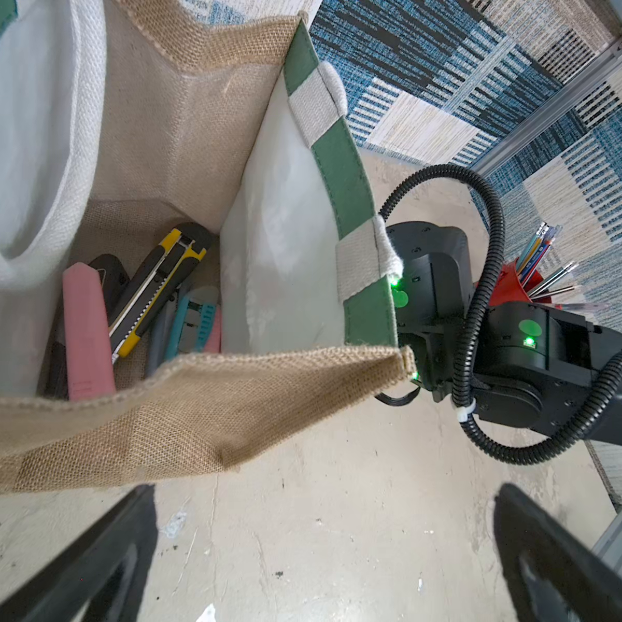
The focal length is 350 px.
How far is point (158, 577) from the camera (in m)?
0.26
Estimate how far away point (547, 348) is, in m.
0.23
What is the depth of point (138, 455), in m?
0.25
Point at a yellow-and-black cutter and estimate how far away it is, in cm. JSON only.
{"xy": [176, 255], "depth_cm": 33.5}
